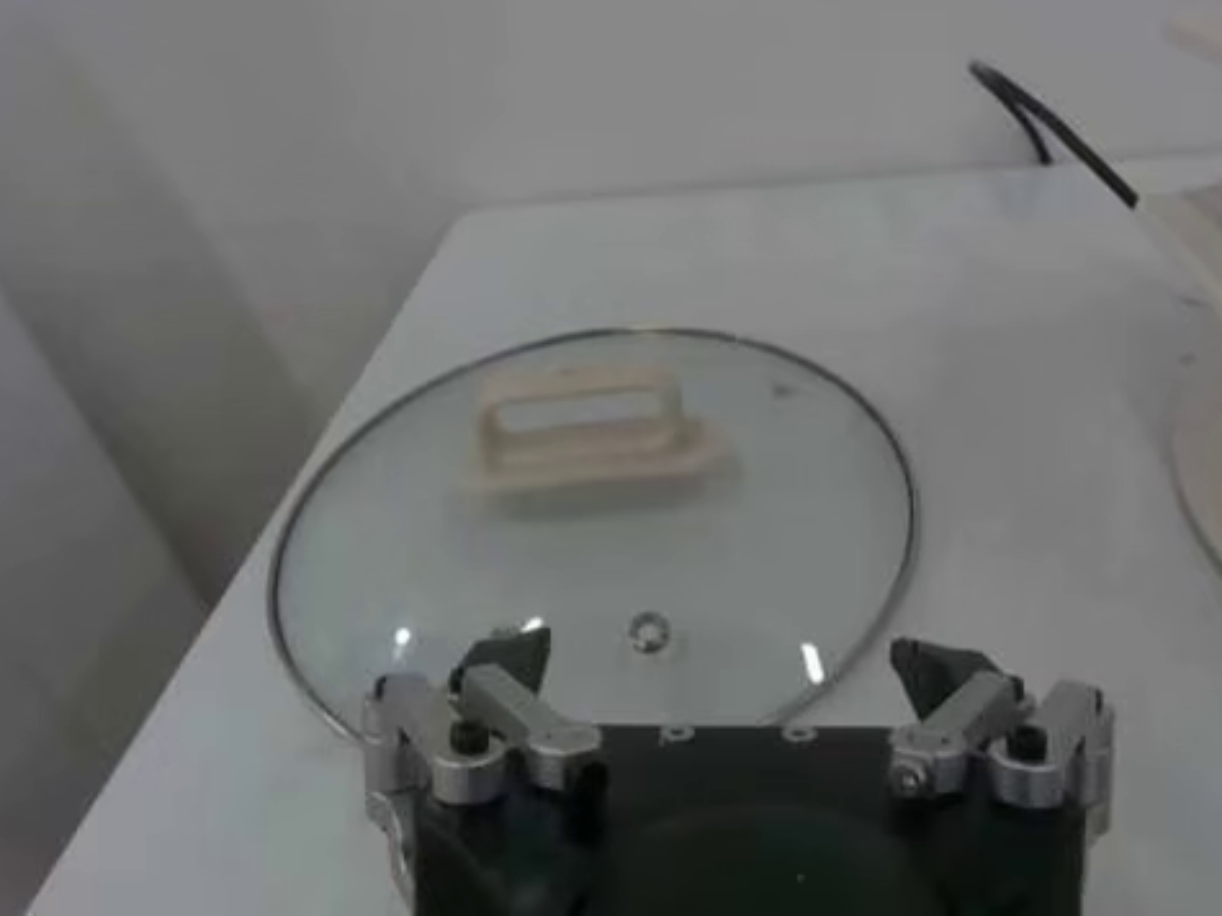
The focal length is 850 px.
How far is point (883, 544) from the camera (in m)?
0.340
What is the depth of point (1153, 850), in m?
0.245
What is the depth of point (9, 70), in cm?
59.3
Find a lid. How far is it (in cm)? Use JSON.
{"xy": [636, 490], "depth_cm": 37.6}
